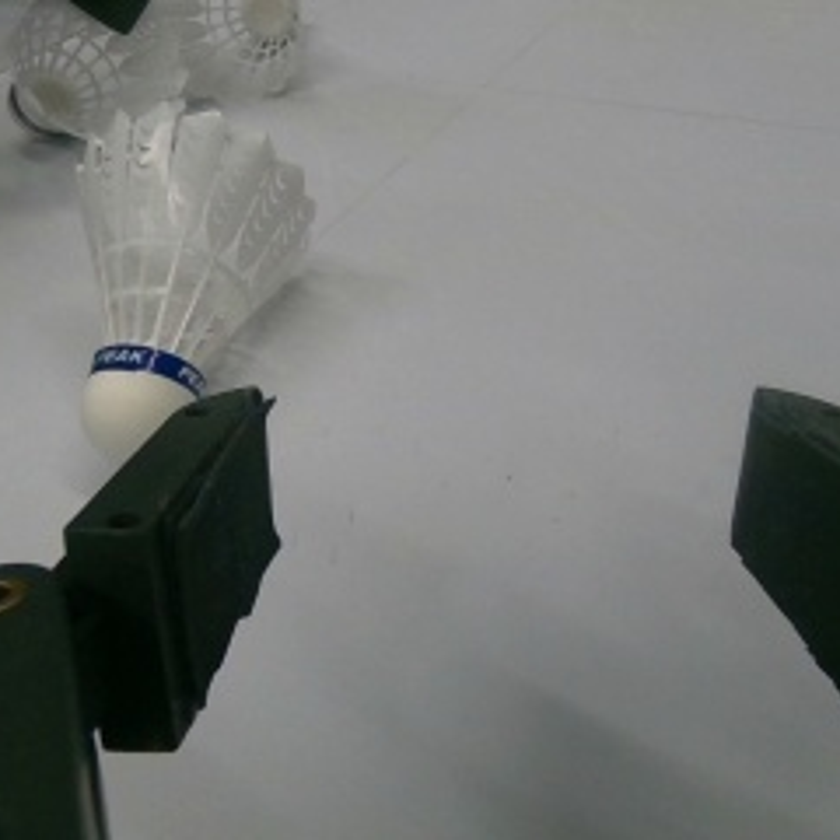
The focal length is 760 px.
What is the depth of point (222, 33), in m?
0.33
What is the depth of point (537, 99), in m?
0.29
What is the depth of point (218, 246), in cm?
18.1
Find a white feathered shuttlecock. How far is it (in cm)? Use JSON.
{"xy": [201, 208], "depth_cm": 17.9}
